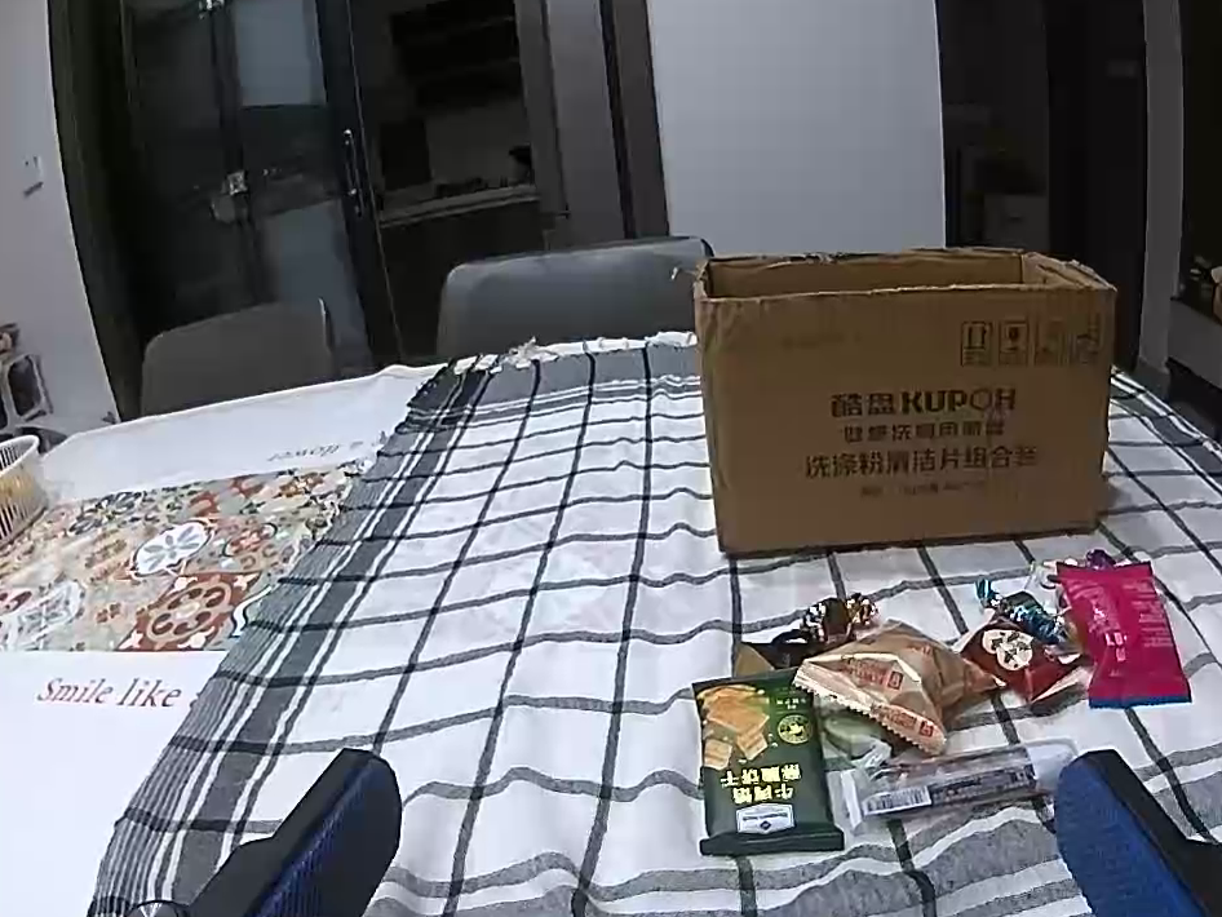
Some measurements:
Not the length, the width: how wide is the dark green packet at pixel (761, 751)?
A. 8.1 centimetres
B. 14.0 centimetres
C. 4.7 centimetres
C.
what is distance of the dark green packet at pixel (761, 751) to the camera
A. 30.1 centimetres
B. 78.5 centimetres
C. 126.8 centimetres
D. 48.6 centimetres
A.
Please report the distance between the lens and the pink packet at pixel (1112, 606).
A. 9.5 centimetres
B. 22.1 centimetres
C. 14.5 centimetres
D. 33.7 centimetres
D.
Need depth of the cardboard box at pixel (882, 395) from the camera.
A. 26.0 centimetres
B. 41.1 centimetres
B.
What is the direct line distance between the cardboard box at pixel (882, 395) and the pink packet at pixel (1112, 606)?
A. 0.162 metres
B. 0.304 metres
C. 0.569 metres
A.
